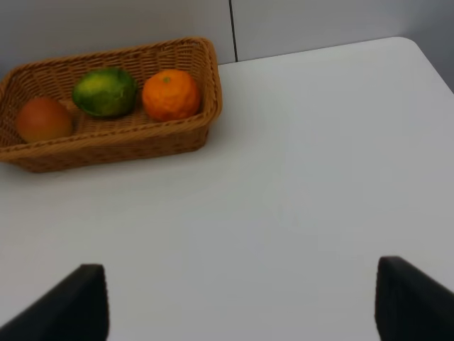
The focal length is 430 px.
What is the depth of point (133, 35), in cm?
65.1
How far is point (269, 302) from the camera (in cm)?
40.0
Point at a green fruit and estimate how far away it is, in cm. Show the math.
Position in the image: (104, 91)
Endpoints: (72, 92), (137, 92)
Size in pixels = 137 − 72 = 65 px
Real size ≈ 8.4 cm
Distance from the camera = focal length × real size ÷ size in pixels = 430 × 8.4 ÷ 65 = 55.6 cm
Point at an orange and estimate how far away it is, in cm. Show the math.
Position in the image: (170, 95)
Endpoints: (142, 96), (201, 93)
Size in pixels = √((201 − 142)² + (96 − 93)²) = 59 px
Real size ≈ 8.1 cm
Distance from the camera = focal length × real size ÷ size in pixels = 430 × 8.1 ÷ 59 = 59.0 cm
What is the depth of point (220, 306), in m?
0.404
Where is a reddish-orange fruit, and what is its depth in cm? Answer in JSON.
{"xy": [44, 118], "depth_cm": 54.0}
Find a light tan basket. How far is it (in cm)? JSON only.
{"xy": [106, 145], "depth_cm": 51.3}
